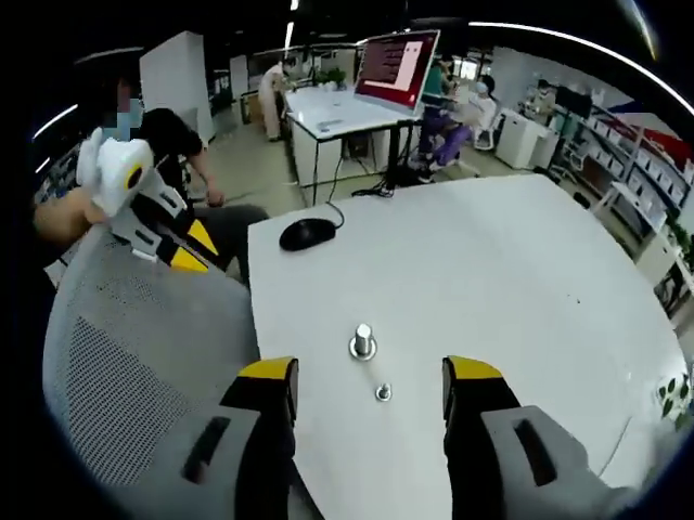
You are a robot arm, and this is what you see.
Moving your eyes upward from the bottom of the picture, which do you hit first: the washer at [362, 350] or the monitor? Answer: the washer
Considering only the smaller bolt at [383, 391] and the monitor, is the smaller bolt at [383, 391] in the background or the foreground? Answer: the foreground
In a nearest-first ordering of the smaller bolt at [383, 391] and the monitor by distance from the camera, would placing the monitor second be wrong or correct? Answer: correct
